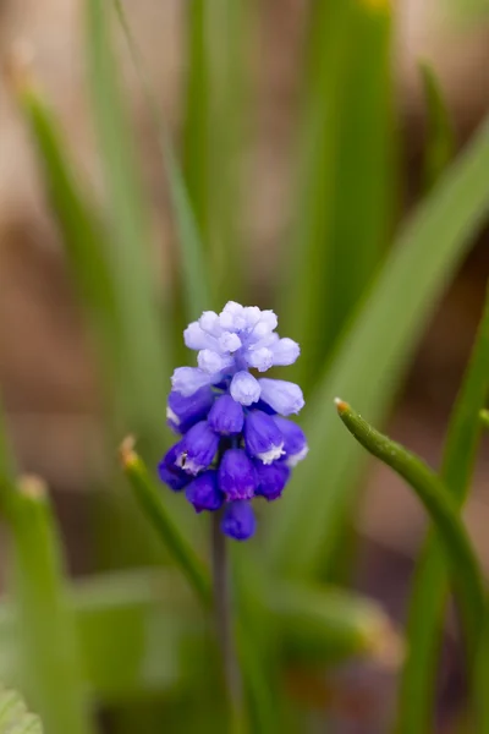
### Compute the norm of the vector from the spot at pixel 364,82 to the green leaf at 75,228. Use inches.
It's about 2.3 inches.

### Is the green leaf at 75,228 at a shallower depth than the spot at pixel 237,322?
Nope.

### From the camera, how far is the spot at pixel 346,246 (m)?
I'd say 0.300 metres.

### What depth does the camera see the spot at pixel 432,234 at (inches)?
Estimated at 9.8 inches.

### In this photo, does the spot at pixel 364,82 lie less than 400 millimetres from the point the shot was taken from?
Yep.

